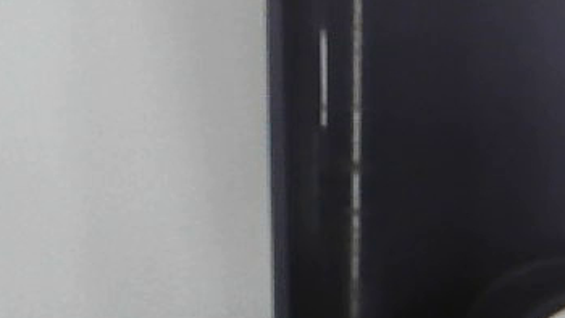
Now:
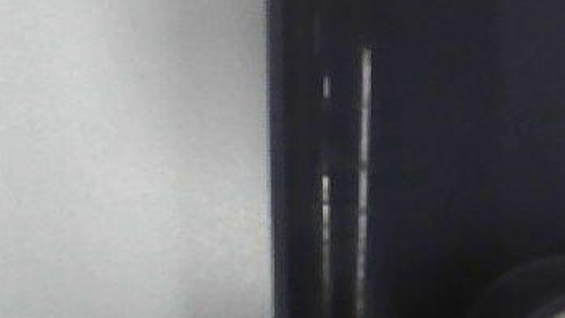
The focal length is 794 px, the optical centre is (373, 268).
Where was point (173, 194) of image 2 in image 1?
[209, 303]
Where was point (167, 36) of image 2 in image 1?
[209, 191]
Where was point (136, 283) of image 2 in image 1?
out of view
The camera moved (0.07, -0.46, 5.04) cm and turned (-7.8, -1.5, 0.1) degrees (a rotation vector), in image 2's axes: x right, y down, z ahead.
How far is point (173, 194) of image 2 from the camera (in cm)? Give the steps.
Same point in image 1: (209, 303)
Lens distortion: small
Corrected for the turn = (209, 303) rotated by (7.8, 1.5, -0.1) degrees = (230, 195)
Shift in x = 230 - 173 = 57 px
Pixels from centre = 230 - 373 = -143 px
Depth = (focal length * move right - pixels from centre * move ahead) / shift = (794 * 0.07 - (-143) * 5.04) / 57 = (55.58 - (-720.72)) / 57 = 776.3 / 57 = 13.6 cm
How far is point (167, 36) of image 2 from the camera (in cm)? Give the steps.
Same point in image 1: (209, 191)
Lens distortion: small
Corrected for the turn = (209, 191) rotated by (7.8, 1.5, -0.1) degrees = (227, 81)
Shift in x = 227 - 167 = 60 px
Pixels from centre = 227 - 373 = -146 px
Depth = (focal length * move right - pixels from centre * move ahead) / shift = (794 * 0.07 - (-146) * 5.04) / 60 = (55.58 - (-735.84)) / 60 = 791.42 / 60 = 13.2 cm
